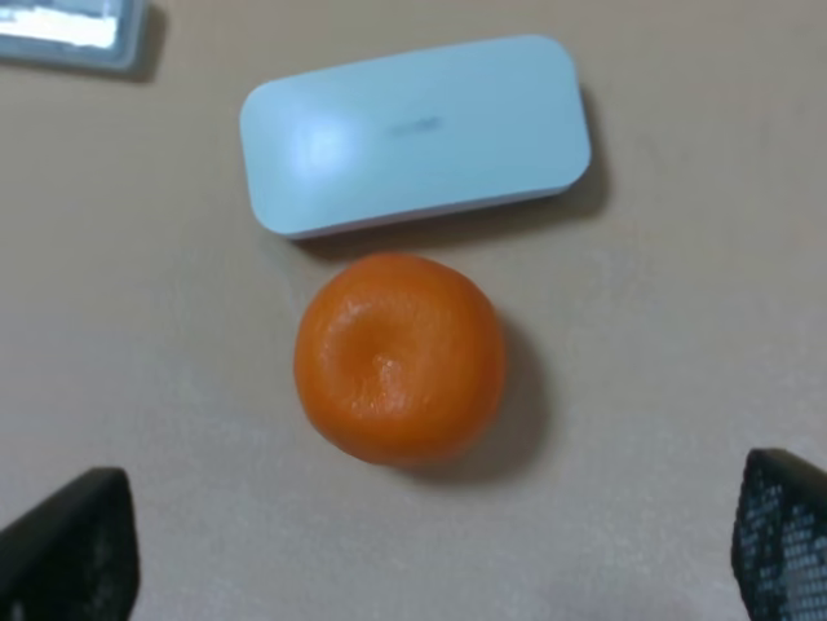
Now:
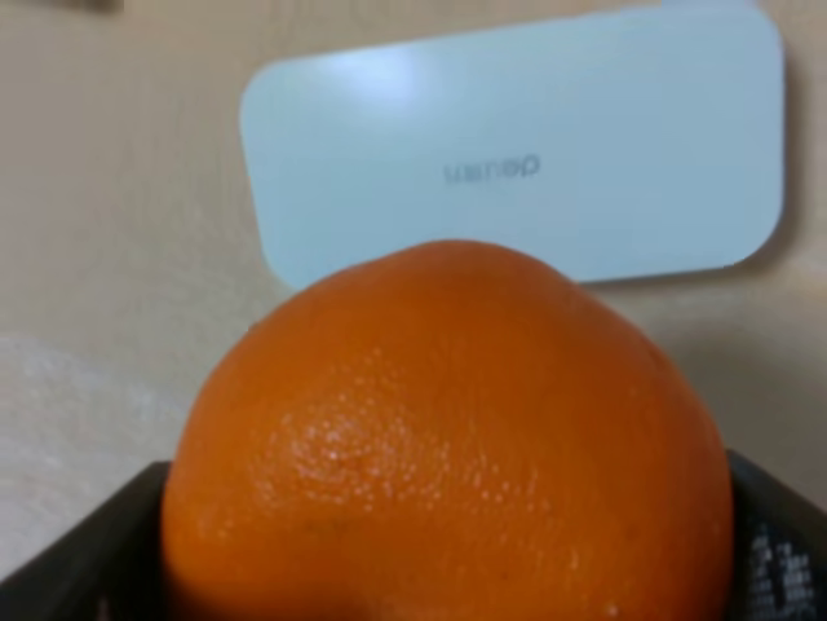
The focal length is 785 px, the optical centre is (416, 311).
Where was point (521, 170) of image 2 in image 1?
[425, 122]
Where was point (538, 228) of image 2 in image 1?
[439, 158]
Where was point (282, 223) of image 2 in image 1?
[263, 173]
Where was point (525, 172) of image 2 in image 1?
[428, 124]
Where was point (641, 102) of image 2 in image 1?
[495, 81]
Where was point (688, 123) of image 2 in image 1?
[525, 93]
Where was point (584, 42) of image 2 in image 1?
[458, 48]
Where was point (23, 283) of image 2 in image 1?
[45, 263]
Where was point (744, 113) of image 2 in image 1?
[557, 87]
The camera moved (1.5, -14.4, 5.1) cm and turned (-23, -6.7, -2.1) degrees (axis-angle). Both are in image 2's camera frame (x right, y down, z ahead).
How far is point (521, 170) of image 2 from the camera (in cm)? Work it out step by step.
In image 1: (425, 122)
Lens distortion: small
Corrected for the turn = (425, 122) rotated by (23, 6.7, 2.1) degrees = (546, -273)
Parallax in y = -273 - 170 = -443 px
Pixels from centre = -273 - 311 = -584 px
Depth = (focal length * move down - pixels from centre * move ahead) / parallax = (785 * (-14.4) - (-584) * 5.1) / (-443) = (-11304 - (-2978.4)) / (-443) = -8325.6 / (-443) = 18.8 cm
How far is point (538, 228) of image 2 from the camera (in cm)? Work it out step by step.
In image 1: (439, 158)
Lens distortion: small
Corrected for the turn = (439, 158) rotated by (23, 6.7, 2.1) degrees = (559, -221)
Parallax in y = -221 - 228 = -449 px
Pixels from centre = -221 - 311 = -532 px
Depth = (focal length * move down - pixels from centre * move ahead) / parallax = (785 * (-14.4) - (-532) * 5.1) / (-449) = (-11304 - (-2713.2)) / (-449) = -8590.8 / (-449) = 19.1 cm
